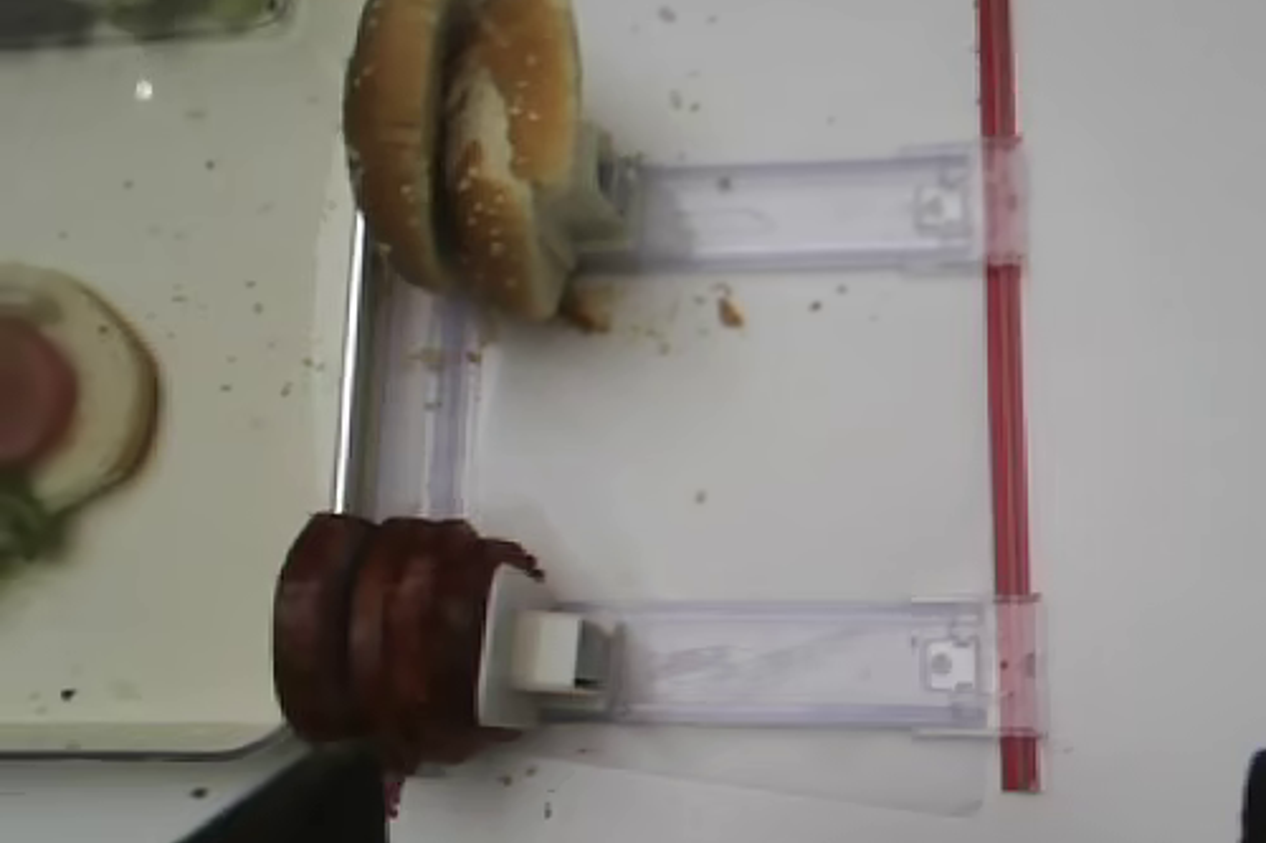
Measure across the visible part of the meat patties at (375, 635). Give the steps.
True size ≈ 4.6 cm
Edges: (273, 610), (479, 662)
Apparent size = sqrt((479 - 273)^2 + (662 - 610)^2) = 212 px
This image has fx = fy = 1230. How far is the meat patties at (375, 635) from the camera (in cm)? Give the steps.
Distance = focal length * true size / apparent size = 1230 * 4.6 / 212 = 26.7 cm
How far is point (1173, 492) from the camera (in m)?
0.34
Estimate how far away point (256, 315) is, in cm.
37.8
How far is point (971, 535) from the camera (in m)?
0.34
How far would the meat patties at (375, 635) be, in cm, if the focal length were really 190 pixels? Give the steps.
Distance = focal length * true size / apparent size = 190 * 4.6 / 212 = 4.1 cm
